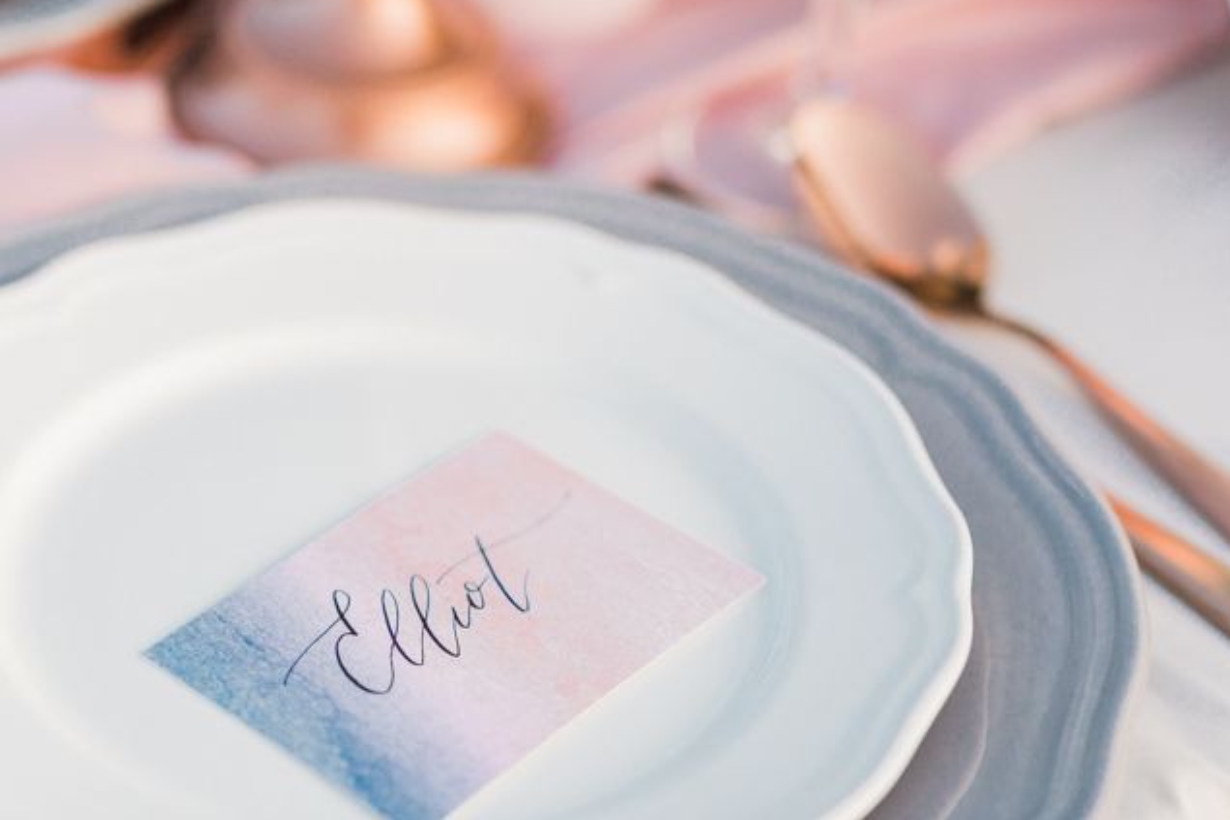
wondering how long the watercolour place card at [449, 625] is
roughly 10.2 centimetres
Find the distance between the watercolour place card at [449, 625] and the camera.
roughly 47.1 centimetres
